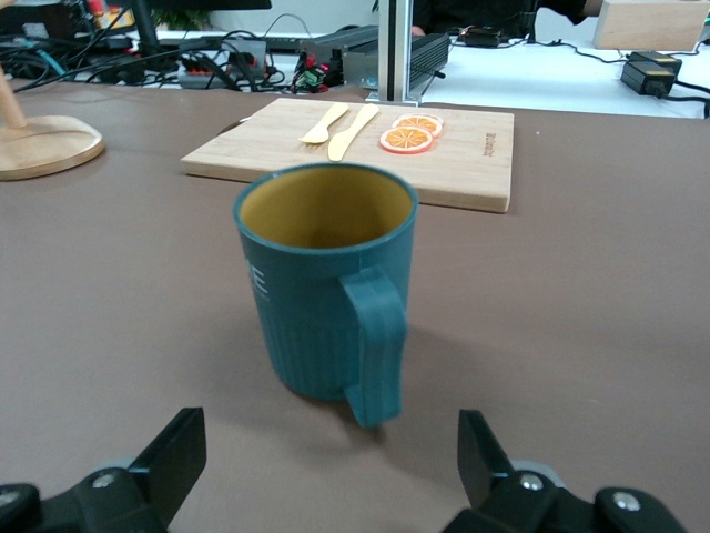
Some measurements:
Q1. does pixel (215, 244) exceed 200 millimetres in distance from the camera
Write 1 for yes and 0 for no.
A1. 1

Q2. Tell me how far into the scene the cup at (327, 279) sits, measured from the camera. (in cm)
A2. Approximately 16.7 centimetres

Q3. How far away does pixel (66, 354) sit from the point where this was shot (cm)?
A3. Approximately 24.8 centimetres

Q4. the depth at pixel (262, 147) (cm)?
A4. Approximately 46.7 centimetres

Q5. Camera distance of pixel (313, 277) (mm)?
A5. Approximately 167 millimetres

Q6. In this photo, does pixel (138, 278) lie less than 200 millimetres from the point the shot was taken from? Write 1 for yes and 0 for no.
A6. 0

